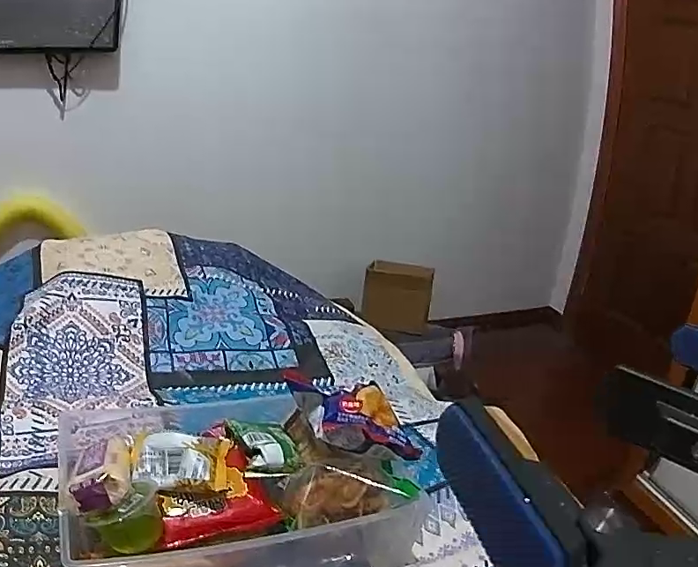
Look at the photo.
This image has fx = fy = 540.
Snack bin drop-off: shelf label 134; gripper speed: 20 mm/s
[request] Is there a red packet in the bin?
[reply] Yes, there is.
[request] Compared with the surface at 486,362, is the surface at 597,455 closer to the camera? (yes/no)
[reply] yes
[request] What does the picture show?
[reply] A clear plastic bin of packaged snacks sits on a bed with a patchwork cover, with a cardboard box and a wooden door in the background.
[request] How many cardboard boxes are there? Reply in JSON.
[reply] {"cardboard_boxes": 1}
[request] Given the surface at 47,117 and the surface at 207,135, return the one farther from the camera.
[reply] the surface at 207,135
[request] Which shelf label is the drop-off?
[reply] The drop-off is shelf label 134.
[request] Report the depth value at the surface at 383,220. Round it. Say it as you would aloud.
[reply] one hundred eighty-two centimetres
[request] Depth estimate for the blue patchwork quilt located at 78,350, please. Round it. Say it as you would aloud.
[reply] fifty-seven centimetres
